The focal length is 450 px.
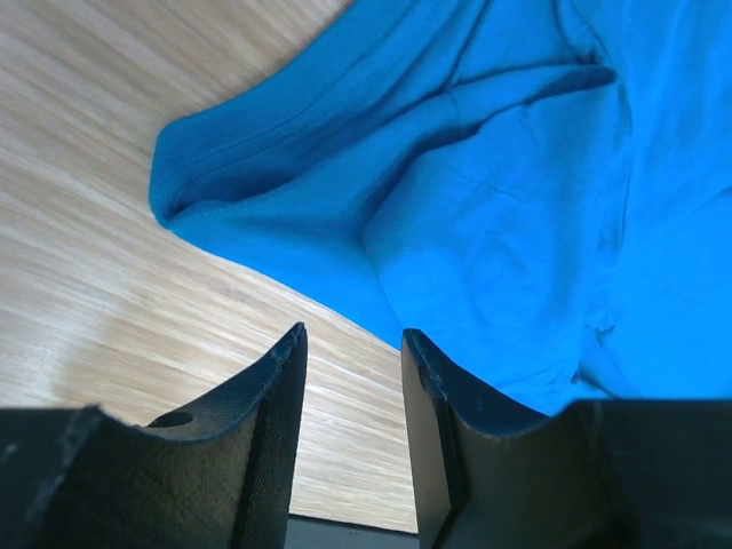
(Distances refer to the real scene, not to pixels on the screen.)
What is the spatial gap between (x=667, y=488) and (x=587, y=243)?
0.683ft

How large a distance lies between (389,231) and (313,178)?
0.04m

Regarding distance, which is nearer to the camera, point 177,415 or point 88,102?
point 177,415

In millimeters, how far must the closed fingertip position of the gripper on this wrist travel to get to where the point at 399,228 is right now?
49

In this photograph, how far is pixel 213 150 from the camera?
0.16 meters

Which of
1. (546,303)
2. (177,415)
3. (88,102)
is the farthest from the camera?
(546,303)

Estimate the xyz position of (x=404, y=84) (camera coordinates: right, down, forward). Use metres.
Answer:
(0.013, -0.070, 0.161)

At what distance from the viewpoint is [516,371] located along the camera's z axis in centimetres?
26.2

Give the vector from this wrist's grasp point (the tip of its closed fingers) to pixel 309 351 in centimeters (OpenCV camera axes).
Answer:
(-2.7, 2.1, 8.6)

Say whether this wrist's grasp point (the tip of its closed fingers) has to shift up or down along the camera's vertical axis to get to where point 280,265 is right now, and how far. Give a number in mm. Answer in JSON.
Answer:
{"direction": "up", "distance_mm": 23}

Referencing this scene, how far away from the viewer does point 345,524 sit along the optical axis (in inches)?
14.37

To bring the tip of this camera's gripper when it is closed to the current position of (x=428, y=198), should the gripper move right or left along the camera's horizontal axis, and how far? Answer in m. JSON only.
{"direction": "right", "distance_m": 0.027}

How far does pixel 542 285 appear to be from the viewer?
22.7 cm

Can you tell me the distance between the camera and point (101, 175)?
156mm

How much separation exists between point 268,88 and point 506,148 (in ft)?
0.32

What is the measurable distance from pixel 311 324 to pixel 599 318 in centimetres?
17.0

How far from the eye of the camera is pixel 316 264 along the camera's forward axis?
18.1 cm

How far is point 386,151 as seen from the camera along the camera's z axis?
0.566 ft

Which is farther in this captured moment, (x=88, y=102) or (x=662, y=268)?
(x=662, y=268)

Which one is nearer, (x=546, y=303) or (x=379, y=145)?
(x=379, y=145)

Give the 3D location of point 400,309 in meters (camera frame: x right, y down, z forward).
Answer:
(0.015, 0.015, 0.205)

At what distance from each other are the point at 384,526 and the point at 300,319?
0.26 meters

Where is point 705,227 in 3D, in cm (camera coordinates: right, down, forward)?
(19.1, -2.8, 25.0)

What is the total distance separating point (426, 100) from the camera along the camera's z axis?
0.552ft

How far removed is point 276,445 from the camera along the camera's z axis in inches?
3.58

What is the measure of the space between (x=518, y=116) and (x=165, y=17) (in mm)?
129

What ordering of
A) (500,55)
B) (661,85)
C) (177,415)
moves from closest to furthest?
(177,415)
(500,55)
(661,85)
